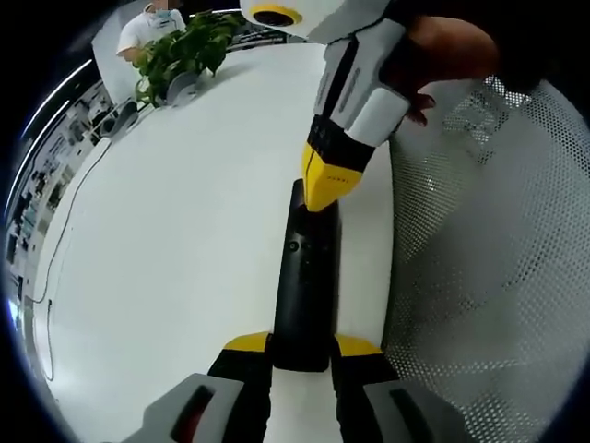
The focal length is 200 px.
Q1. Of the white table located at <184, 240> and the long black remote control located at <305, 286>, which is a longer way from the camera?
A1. the white table

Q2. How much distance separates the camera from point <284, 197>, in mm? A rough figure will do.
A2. 177mm

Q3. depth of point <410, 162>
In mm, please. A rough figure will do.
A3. 172mm

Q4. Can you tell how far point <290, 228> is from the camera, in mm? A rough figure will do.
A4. 139mm

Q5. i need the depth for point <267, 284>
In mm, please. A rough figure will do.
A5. 141mm

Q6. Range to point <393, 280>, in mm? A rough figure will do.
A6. 143mm

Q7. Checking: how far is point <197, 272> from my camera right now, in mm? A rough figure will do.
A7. 146mm

